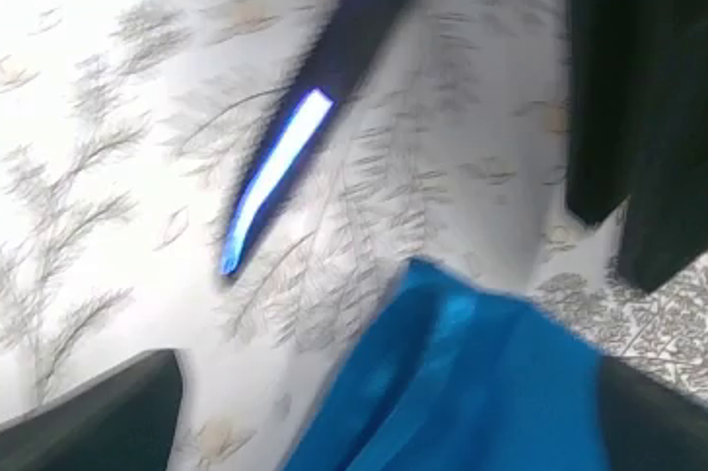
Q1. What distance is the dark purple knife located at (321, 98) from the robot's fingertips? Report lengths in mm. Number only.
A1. 95

